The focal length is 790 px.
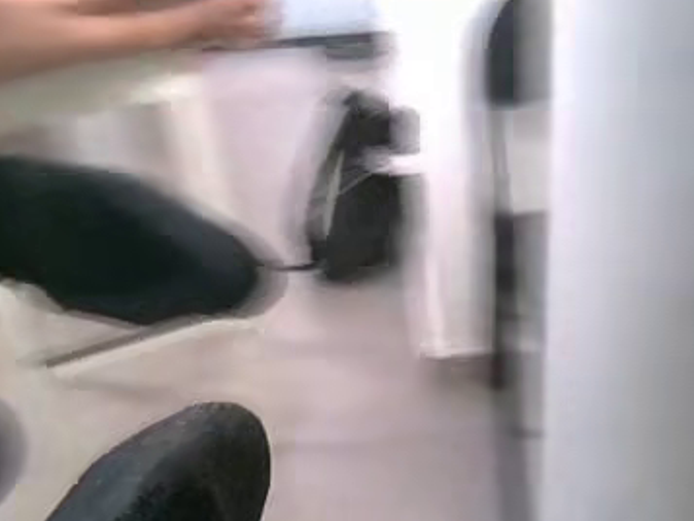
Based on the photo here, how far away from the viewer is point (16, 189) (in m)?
0.164

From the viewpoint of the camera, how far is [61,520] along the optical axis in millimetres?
74

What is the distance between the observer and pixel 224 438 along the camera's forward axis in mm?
91

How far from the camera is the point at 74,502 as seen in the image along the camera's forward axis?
7.6 centimetres

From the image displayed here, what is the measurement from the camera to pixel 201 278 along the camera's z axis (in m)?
0.165
